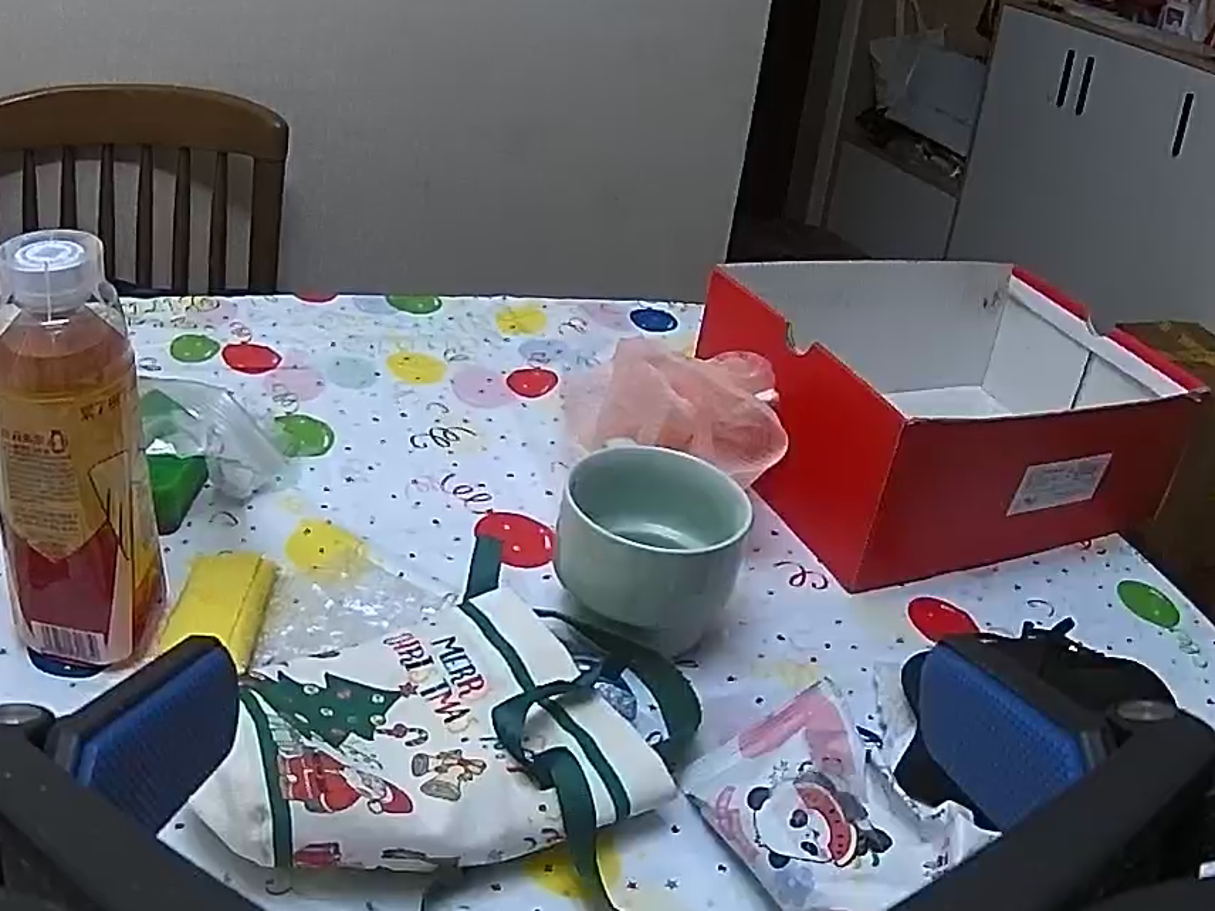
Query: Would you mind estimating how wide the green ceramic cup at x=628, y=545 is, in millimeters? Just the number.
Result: 83
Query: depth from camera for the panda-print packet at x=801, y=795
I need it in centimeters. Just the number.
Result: 38.3
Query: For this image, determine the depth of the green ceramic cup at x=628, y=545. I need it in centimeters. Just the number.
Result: 45.2
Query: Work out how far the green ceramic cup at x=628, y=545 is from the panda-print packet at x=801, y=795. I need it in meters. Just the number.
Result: 0.130
